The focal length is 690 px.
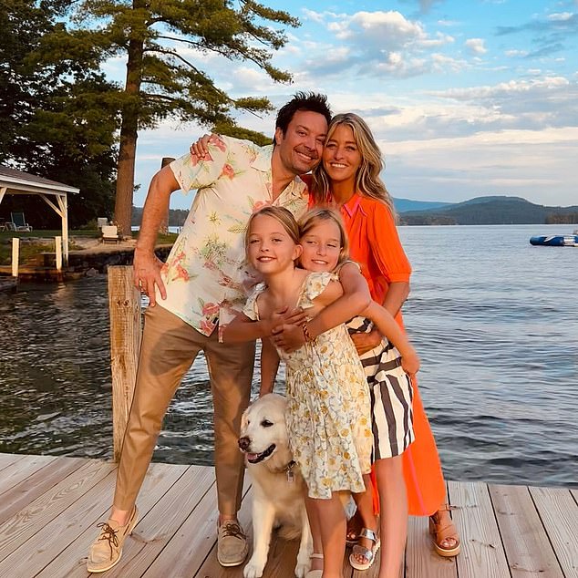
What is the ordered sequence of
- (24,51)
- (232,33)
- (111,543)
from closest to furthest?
(111,543) < (232,33) < (24,51)

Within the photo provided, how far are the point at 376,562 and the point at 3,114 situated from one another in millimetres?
38685

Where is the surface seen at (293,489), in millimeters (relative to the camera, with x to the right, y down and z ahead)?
(18, 859, 2947)

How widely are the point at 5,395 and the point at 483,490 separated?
751 cm

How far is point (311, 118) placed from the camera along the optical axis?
9.97 ft

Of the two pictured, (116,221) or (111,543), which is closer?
(111,543)

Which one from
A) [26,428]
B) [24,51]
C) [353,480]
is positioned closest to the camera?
[353,480]

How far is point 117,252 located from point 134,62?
8.85 metres

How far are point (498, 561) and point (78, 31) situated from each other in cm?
2903

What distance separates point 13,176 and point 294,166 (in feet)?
66.9

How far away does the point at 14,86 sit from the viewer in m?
36.8

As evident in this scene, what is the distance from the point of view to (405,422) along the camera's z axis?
2.75m

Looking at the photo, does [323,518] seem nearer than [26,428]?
Yes

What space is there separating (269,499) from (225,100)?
27.6m

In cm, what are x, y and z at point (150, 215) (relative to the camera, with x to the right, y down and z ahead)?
(-65, -34, 321)

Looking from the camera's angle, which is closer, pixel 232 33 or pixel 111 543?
pixel 111 543

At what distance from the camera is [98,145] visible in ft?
92.8

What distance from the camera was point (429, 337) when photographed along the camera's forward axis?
48.8 feet

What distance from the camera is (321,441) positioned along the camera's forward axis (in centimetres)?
259

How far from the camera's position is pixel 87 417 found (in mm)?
8578

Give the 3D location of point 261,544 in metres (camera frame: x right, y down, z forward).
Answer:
(-0.12, 1.10, 2.96)

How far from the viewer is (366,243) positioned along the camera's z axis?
120 inches

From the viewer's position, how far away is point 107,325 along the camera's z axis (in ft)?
49.9
